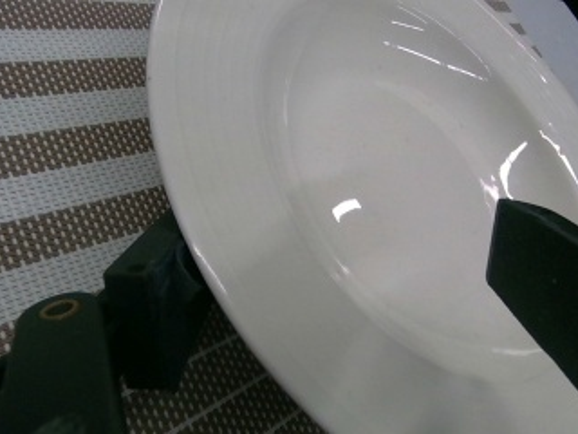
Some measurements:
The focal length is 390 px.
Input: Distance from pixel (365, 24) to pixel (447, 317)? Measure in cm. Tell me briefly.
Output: I'd say 12.2 centimeters.
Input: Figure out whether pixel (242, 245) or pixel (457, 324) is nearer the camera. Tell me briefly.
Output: Pixel (242, 245), by the look of it.
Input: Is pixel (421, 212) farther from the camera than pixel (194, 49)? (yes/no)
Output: yes
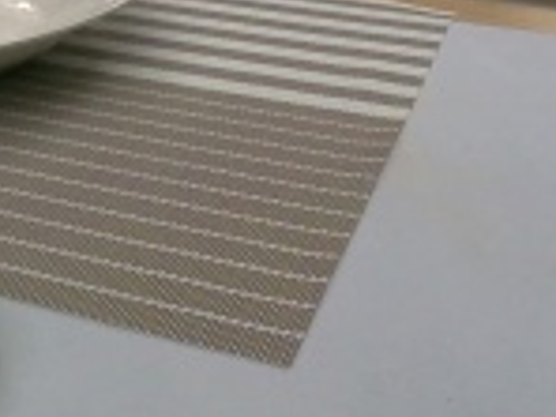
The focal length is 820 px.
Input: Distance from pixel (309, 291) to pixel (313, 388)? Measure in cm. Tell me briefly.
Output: I'd say 4.0 centimeters.
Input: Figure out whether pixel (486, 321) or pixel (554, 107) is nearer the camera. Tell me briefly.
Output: Pixel (486, 321), by the look of it.
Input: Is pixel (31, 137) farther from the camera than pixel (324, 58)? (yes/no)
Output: no
